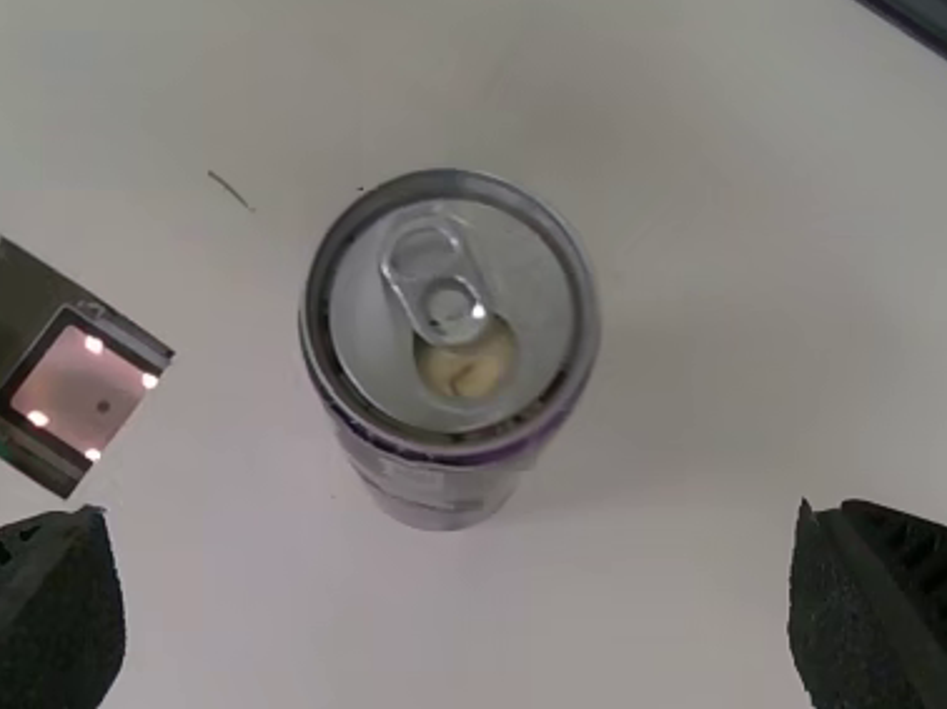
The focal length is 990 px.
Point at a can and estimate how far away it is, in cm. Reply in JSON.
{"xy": [449, 306], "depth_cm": 17.9}
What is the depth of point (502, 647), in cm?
31.9
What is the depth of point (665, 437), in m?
0.34
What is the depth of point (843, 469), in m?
0.34
